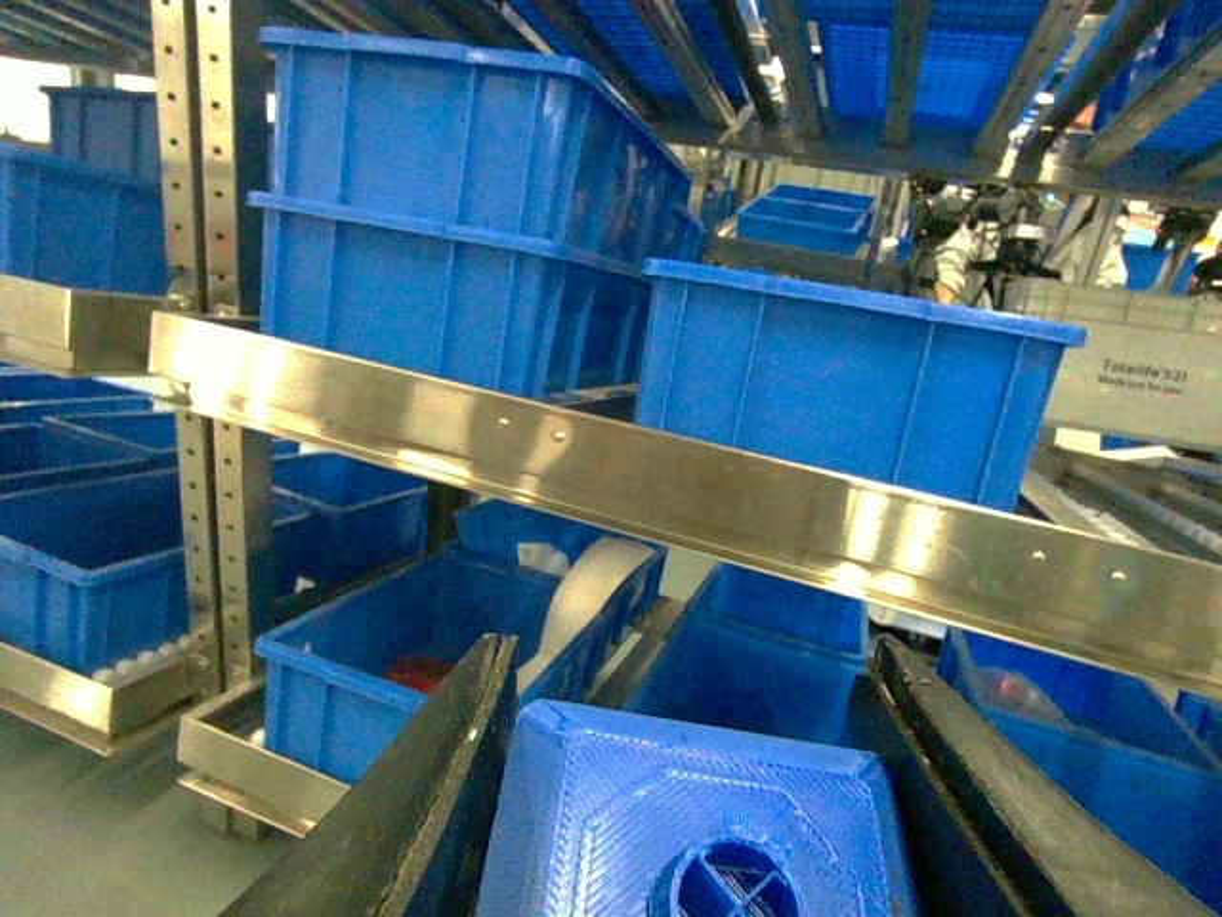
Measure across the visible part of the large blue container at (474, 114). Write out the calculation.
Real size ≈ 15.9 cm
Endpoints: (453, 223), (487, 50)
Size in the image = sqrt((487 - 453)^2 + (223 - 50)^2) = 176 px
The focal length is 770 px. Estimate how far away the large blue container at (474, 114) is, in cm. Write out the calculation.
Depth = focal length * real size / size in the image = 770 * 15.9 / 176 = 69.6 cm
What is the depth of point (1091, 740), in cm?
114.9
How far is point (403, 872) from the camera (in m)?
0.06
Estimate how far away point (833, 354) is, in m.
0.65
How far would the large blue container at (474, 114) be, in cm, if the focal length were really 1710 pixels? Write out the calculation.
Depth = focal length * real size / size in the image = 1710 * 15.9 / 176 = 154.5 cm
